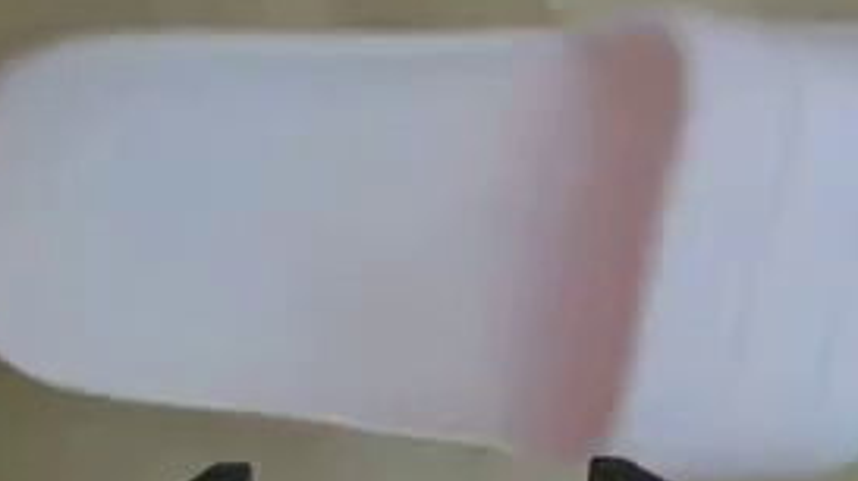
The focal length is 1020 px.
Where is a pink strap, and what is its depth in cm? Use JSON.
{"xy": [831, 133], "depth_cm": 19.7}
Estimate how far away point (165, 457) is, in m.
0.259
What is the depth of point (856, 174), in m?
0.202
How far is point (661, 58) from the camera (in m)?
0.204
